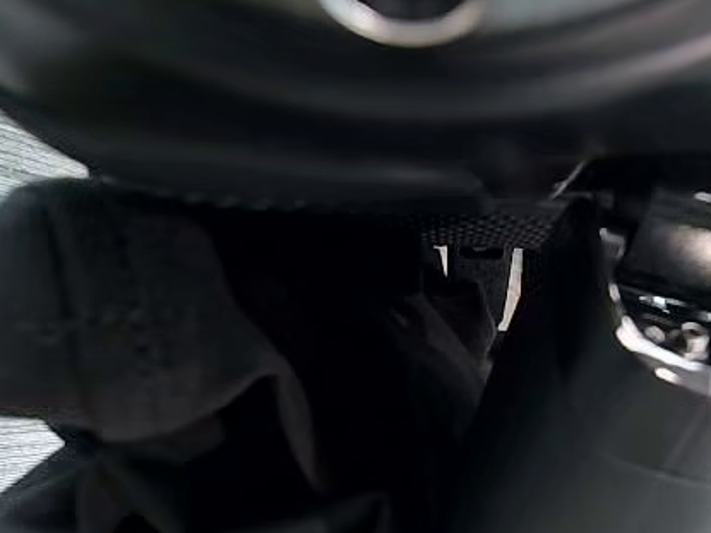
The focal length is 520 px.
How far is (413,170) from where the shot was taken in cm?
5.9

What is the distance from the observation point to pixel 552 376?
2.24 inches

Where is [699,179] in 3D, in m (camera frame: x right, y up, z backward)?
(0.038, 0.010, -0.054)

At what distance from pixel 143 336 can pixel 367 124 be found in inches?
1.27

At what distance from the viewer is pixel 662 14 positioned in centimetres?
4.2

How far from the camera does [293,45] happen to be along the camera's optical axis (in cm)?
5.0

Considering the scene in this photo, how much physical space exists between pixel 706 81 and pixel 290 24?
0.04m

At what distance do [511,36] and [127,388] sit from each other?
0.05 m

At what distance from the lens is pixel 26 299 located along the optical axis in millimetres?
59

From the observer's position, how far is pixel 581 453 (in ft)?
0.18

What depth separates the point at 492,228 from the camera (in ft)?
0.30

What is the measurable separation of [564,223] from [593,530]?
0.128 feet

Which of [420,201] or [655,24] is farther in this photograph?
[420,201]

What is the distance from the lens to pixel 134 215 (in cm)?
6.4

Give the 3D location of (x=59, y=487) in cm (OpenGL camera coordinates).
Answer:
(-3.6, -2.7, -6.8)

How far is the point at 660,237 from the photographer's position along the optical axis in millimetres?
57

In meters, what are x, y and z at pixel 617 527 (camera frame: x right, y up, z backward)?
(0.032, -0.032, -0.056)
